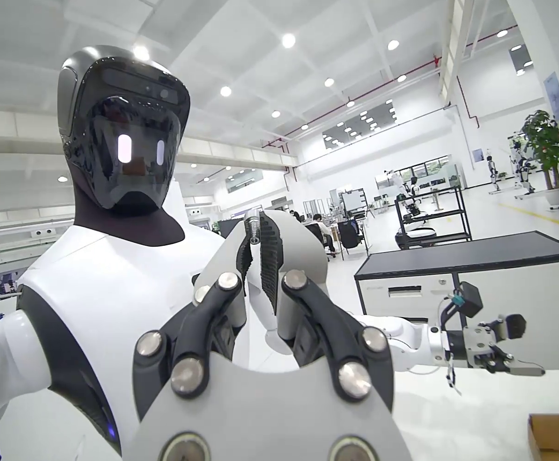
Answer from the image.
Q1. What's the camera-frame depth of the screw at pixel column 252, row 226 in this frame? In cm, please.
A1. 12.3cm

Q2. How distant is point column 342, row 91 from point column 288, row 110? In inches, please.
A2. 53.1in

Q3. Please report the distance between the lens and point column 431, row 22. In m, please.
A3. 3.426m

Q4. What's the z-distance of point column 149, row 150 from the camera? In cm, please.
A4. 30.8cm

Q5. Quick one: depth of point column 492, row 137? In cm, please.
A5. 389.8cm

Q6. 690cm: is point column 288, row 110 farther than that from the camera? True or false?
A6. False

